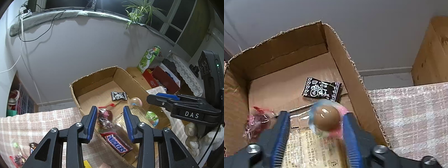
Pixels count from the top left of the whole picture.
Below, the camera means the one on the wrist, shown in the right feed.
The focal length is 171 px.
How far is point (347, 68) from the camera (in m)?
0.20
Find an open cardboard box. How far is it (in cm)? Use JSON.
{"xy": [236, 92], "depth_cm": 24.1}
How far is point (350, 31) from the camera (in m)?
0.68
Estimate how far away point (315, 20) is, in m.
0.64
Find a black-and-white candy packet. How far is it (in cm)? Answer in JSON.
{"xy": [321, 89], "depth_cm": 23.0}
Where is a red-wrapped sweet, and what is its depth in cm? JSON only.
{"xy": [256, 123], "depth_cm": 20.1}
